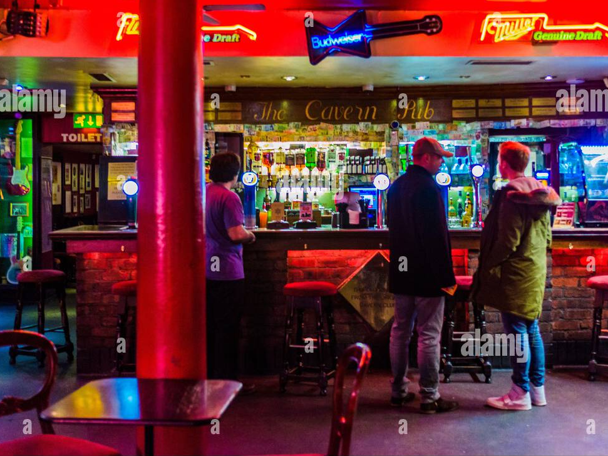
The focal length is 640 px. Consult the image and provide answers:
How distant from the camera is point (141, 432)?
294cm

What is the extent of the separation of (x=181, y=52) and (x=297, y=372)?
3185 millimetres

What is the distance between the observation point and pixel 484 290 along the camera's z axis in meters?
4.75

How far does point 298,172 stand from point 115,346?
4018mm

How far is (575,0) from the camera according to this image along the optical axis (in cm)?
619

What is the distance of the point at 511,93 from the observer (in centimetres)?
829

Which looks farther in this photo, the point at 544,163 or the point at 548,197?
the point at 544,163

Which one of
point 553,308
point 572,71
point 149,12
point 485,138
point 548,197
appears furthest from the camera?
point 485,138

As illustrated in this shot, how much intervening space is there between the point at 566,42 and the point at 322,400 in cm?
424

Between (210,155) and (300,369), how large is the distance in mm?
3984

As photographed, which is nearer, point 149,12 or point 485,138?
point 149,12

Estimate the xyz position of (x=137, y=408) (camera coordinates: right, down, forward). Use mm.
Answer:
(-596, 644, 2323)

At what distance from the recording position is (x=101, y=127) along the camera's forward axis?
1019cm

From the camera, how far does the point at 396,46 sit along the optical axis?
6.30 metres

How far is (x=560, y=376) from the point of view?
577 centimetres

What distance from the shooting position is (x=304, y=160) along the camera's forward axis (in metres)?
8.92

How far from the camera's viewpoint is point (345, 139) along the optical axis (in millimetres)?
8788

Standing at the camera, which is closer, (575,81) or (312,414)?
(312,414)

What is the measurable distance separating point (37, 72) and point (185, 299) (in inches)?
202

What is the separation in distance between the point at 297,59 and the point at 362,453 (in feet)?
13.0

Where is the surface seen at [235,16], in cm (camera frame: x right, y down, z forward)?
(-67, -205, 618)

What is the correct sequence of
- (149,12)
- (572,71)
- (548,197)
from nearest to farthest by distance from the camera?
(149,12)
(548,197)
(572,71)

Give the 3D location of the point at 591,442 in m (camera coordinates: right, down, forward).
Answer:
(1.87, 1.39, 4.19)
